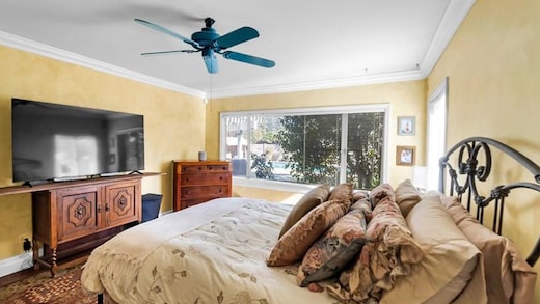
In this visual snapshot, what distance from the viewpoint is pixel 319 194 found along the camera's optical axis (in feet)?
5.68

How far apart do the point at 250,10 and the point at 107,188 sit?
257 centimetres

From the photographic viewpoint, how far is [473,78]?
173cm

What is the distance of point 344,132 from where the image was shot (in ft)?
13.4

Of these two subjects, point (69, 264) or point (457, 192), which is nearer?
point (457, 192)

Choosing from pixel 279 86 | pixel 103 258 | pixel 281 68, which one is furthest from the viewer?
pixel 279 86

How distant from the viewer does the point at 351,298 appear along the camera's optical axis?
1078mm

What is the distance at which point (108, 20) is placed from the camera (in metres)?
2.08

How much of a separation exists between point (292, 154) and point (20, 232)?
373 cm

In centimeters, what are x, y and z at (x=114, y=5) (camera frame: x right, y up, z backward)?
(-124, 116, -187)

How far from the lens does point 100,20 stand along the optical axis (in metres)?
2.08

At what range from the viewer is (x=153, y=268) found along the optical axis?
4.53 feet

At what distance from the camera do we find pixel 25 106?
7.61ft

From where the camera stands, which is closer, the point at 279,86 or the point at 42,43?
the point at 42,43

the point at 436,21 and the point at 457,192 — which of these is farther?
the point at 436,21

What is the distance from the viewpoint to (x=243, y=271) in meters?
1.28

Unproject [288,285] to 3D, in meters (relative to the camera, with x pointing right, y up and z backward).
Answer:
(0.08, -0.63, -1.18)

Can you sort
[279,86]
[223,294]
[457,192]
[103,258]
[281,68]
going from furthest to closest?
[279,86]
[281,68]
[457,192]
[103,258]
[223,294]

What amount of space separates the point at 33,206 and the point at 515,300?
150 inches

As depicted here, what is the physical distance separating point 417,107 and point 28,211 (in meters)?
4.99

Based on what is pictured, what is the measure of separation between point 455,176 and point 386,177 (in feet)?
6.25

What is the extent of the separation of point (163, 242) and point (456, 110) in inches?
95.7

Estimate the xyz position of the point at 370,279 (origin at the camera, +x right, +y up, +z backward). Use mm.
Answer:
(410, -528, -1057)
